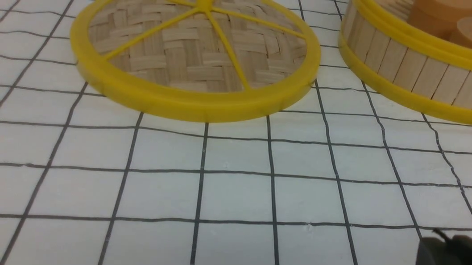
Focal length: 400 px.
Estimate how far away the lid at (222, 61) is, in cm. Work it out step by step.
True size ~ 19.6 cm
Edges: (76, 61), (319, 61)
Size in the image = 319 - 76 = 243 px
Depth = focal length * true size / size in the image = 400 * 19.6 / 243 = 32.3 cm
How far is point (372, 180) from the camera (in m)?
0.292
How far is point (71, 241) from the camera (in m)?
0.217
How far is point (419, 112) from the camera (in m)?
0.365
